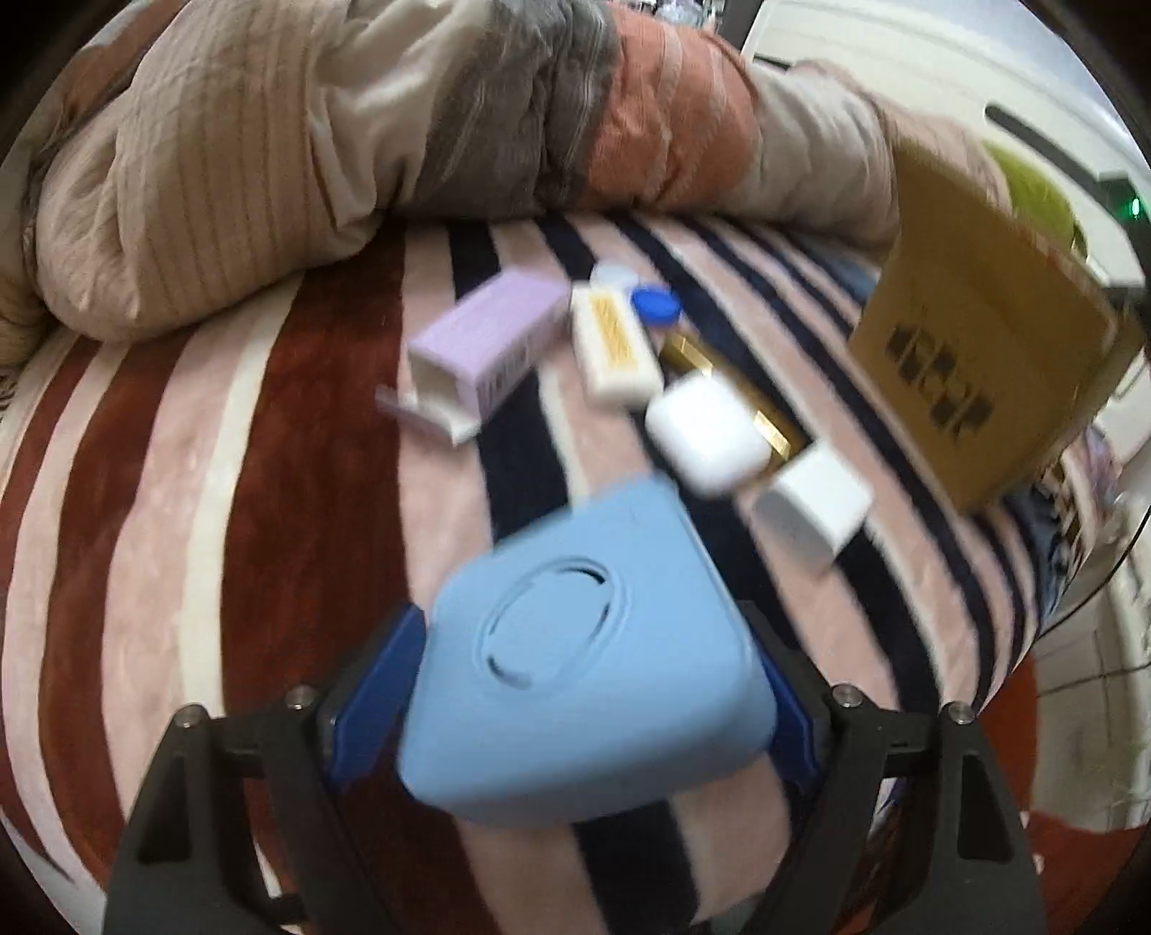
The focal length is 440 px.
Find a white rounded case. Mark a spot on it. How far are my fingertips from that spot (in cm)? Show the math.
Where the fingertips would meet: pixel (574, 601), depth ≈ 13.1 cm
White rounded case: pixel (706, 436), depth ≈ 18.0 cm
Forward = object depth - fingertip depth = 18.0 - 13.1 = 4.9 cm
Right of the fingertips ≈ 5.6 cm
Down from the fingertips ≈ -5.6 cm
Total distance = sqrt(forward^2 + right^2 + down^2) = sqrt(4.9^2 + 5.6^2 + (-5.6)^2) = 9.3 cm
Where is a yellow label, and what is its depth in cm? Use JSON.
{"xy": [616, 349], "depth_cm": 20.5}
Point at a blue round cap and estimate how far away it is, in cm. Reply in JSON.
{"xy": [657, 306], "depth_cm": 23.5}
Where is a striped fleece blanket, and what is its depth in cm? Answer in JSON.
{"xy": [216, 504], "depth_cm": 14.2}
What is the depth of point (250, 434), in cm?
16.4
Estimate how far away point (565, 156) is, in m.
0.276
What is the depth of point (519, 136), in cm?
23.6
